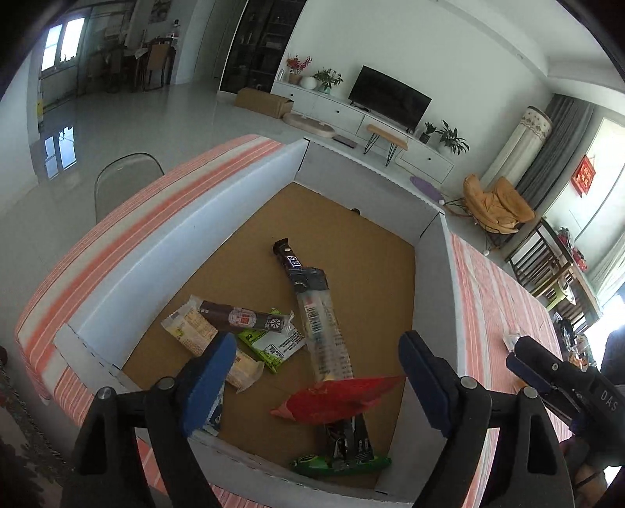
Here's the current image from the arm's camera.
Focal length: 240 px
Operator: How much depth separates the spot at [129, 131] from the spot at [372, 71]?
Robot: 54 cm.
Operator: The spot at [366, 294] — depth?
Robot: 33 cm.
Operator: Find the distance between the spot at [434, 393] and the camera.
Robot: 7 cm.
Operator: Does the gap between the lens and the spot at [374, 80] exceed 500 cm?
Robot: No.
Operator: Along the viewing direction, how far away is the spot at [186, 98]?
Robot: 225 cm.
Operator: At what distance from the camera does the spot at [215, 115] appear?
Robot: 201 cm.
